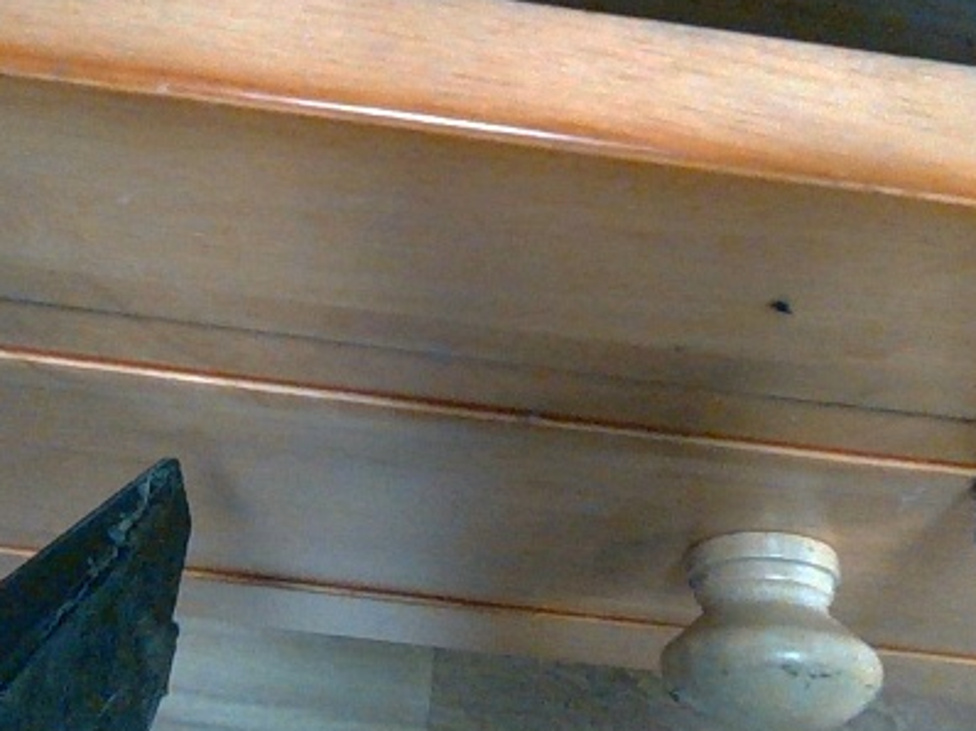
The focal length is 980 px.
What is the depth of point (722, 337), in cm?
8.0
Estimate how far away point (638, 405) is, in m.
0.090
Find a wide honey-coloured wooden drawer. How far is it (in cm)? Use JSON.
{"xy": [445, 155], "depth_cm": 6.6}
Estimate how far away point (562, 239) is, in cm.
7.1
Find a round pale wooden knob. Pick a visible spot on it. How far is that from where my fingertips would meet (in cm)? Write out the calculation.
Where the fingertips would meet: pixel (568, 484), depth ~ 10.0 cm
Round pale wooden knob: pixel (773, 629), depth ~ 9.8 cm
Forward = object depth - fingertip depth = 9.8 - 10.0 = -0.2 cm
Right of the fingertips ~ 2.0 cm
Down from the fingertips ~ 1.4 cm
Distance = sqrt(forward**2 + right**2 + down**2) = sqrt((-0.2)**2 + 2.0**2 + 1.4**2) = 2.4 cm
